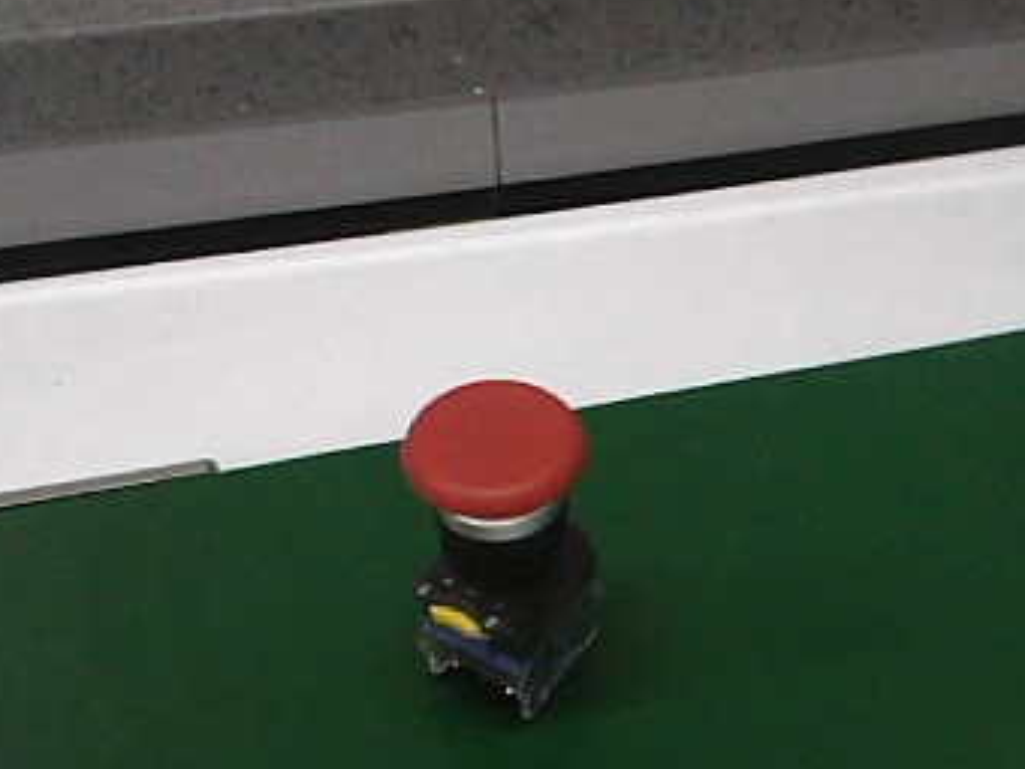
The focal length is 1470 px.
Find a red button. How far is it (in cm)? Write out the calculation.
Position in the image: (495, 447)
Edge pixels: (402, 449), (586, 449)
Apparent span = 586 - 402 = 184 px
True span ~ 3.8 cm
Distance = focal length * true span / apparent span = 1470 * 3.8 / 184 = 30.4 cm
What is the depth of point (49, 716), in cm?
35.6
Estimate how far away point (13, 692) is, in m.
0.361
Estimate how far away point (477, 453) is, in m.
0.300
